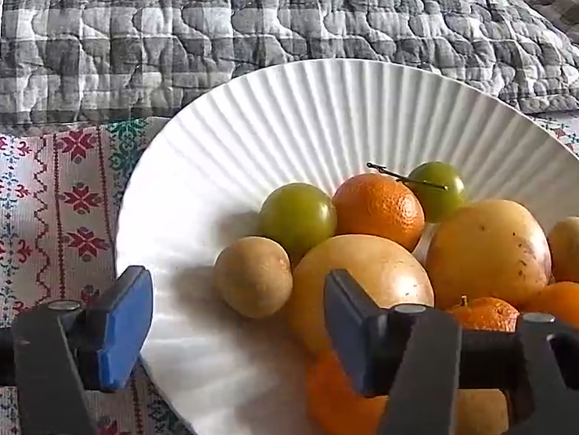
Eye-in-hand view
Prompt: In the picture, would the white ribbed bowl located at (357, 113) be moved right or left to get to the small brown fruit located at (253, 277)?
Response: left

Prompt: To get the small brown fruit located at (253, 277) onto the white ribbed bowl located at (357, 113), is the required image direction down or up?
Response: up

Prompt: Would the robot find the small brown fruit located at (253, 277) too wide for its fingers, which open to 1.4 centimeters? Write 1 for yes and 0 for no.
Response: 1

